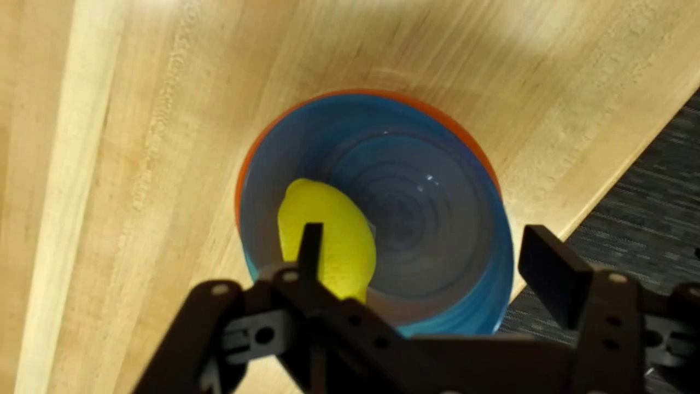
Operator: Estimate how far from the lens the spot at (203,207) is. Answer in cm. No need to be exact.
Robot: Looks like 25cm.
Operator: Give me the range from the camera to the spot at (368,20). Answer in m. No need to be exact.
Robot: Roughly 0.19m from the viewpoint.
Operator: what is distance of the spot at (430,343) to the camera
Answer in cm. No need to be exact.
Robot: I'd say 9cm.
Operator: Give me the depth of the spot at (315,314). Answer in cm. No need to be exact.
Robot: Around 9cm.
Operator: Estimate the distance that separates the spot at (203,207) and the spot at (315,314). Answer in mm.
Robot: About 177mm.
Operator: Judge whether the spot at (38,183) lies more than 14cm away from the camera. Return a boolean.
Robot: true
